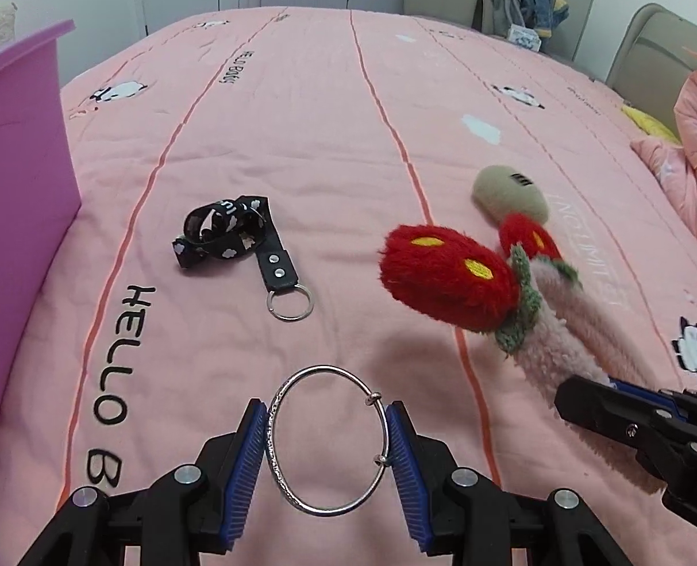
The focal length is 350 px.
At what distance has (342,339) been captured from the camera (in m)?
0.210

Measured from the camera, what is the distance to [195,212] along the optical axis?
212 mm

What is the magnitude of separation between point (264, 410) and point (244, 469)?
0.033 meters

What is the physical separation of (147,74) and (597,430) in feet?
2.434

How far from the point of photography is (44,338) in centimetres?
17.6

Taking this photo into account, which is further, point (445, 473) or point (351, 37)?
point (351, 37)

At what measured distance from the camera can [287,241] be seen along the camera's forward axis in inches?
10.05

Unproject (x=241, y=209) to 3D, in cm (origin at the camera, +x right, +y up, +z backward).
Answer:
(-7.1, 5.1, -22.7)

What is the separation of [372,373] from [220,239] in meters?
0.131

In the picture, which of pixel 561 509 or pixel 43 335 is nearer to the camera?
pixel 561 509

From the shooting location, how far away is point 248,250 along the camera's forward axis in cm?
24.1

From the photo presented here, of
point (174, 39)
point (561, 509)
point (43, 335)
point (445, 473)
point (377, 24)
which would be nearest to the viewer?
point (561, 509)

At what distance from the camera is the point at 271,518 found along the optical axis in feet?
0.461

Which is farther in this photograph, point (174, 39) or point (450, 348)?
point (174, 39)

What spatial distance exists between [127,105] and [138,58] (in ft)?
1.024

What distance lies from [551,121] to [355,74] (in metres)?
0.382

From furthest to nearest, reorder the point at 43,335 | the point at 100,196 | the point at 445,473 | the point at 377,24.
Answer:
the point at 377,24
the point at 100,196
the point at 43,335
the point at 445,473

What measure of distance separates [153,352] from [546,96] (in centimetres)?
93.5

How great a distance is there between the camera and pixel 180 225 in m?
0.254

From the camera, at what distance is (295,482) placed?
15.4 cm

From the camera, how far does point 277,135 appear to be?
0.353 m

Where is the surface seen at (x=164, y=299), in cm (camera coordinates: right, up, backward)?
(-12.2, -0.9, -21.1)

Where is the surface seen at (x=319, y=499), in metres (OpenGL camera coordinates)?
(-0.013, -0.106, -0.150)
